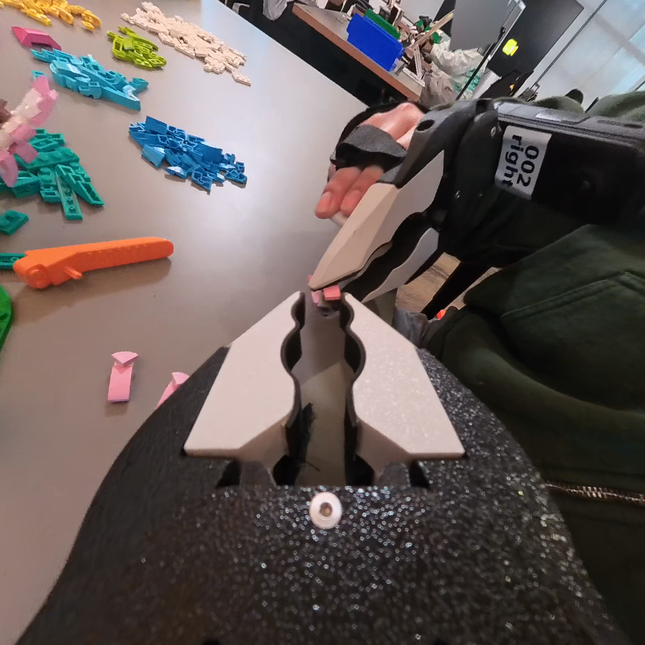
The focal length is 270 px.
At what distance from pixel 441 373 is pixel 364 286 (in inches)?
3.35

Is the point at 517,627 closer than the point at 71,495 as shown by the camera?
Yes

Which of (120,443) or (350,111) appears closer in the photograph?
(120,443)

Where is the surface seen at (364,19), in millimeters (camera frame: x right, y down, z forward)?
(203, -1456, 1301)

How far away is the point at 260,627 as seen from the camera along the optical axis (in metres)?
0.038

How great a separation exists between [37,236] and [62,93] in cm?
16.9

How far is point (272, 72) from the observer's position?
485 mm

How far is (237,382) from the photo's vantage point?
0.081 meters

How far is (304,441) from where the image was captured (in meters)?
0.156

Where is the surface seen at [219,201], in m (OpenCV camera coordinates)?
(-0.090, -0.107, 0.238)

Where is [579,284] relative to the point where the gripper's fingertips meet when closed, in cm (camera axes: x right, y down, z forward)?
(18.1, -1.2, 3.9)

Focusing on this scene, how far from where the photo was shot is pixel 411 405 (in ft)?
0.244

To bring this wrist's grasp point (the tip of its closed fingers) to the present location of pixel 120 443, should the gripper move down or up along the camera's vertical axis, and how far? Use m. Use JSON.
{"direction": "down", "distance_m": 0.069}

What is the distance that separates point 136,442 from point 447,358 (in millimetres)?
259

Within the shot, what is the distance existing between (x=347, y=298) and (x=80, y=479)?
0.133 meters

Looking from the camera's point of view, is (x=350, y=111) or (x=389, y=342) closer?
(x=389, y=342)

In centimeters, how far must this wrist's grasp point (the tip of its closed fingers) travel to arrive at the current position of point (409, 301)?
144.5

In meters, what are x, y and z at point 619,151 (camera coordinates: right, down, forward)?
(0.140, -0.080, 0.127)

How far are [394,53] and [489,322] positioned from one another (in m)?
1.752

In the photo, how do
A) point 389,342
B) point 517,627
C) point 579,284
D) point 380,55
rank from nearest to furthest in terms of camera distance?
point 517,627, point 389,342, point 579,284, point 380,55

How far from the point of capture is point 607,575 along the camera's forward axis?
0.138 metres

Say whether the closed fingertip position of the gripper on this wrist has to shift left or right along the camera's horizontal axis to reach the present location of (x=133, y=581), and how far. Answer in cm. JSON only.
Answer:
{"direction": "left", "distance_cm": 2.9}

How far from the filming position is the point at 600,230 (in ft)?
0.658

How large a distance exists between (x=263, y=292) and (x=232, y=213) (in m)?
0.087

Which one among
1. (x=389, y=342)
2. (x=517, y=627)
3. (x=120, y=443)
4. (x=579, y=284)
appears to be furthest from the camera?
(x=579, y=284)

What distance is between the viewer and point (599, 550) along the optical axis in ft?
0.469

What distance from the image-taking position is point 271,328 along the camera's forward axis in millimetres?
104
